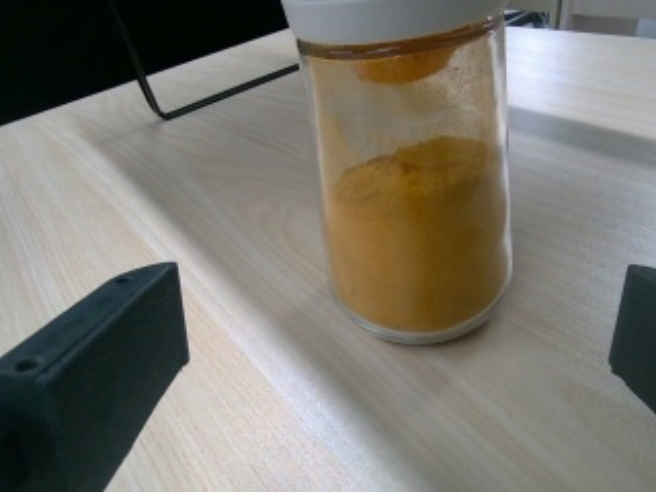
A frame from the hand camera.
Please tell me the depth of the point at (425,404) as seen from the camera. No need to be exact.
129 mm
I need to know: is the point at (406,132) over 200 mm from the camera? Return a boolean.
false
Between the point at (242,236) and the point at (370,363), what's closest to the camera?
the point at (370,363)
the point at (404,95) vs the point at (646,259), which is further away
the point at (646,259)
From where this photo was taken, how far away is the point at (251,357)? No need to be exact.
154 mm
